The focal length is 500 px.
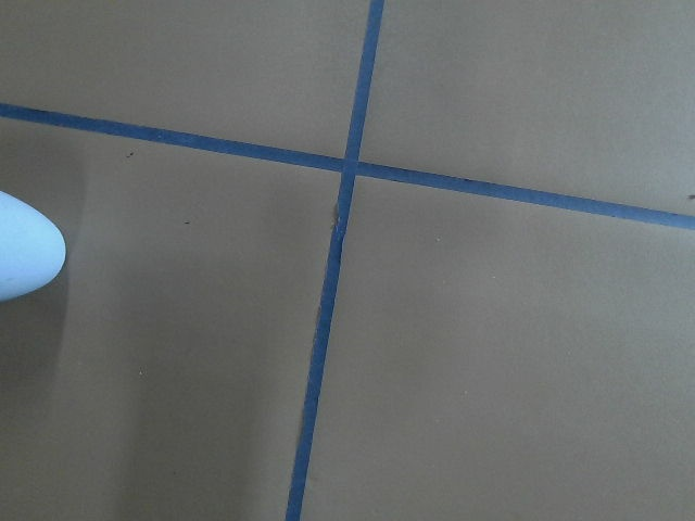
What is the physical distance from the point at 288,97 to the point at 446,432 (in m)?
0.27

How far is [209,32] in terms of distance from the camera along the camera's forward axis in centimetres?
37.5

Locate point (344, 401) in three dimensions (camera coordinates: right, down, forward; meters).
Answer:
(-0.003, 0.103, 0.362)

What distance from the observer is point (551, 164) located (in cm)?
37.9

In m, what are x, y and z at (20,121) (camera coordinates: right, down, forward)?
(-0.240, -0.101, 0.365)

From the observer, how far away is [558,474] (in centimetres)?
36.6

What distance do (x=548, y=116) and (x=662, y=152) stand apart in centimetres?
9.2

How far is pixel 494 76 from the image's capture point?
0.38 meters

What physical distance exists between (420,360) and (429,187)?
12.8 centimetres

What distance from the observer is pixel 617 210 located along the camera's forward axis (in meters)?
0.38

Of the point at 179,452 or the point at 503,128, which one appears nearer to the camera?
the point at 179,452

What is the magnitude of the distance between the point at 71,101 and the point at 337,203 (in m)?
0.21

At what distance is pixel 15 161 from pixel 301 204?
0.21m

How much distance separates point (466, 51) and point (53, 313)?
1.179 feet

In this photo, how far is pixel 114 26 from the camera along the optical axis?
37.2cm

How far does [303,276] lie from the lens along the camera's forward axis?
36.6 centimetres

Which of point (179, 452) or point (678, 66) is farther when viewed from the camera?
point (678, 66)

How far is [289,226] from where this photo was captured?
368 mm

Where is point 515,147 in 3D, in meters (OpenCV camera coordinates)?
(0.125, -0.084, 0.379)

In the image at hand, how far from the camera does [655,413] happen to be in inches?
14.62
